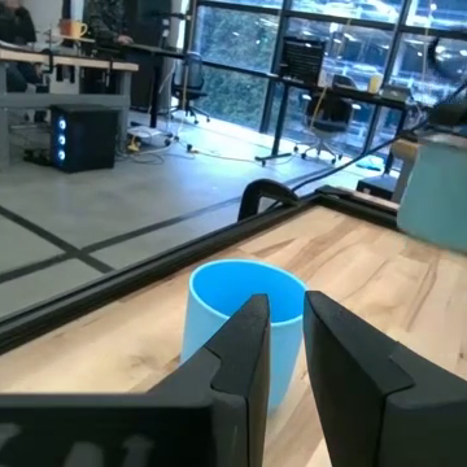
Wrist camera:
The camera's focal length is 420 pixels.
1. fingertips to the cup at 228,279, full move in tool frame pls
2.4 cm left, then 8.6 cm down, then 19.9 cm forward
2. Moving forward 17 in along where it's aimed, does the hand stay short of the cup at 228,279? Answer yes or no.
no
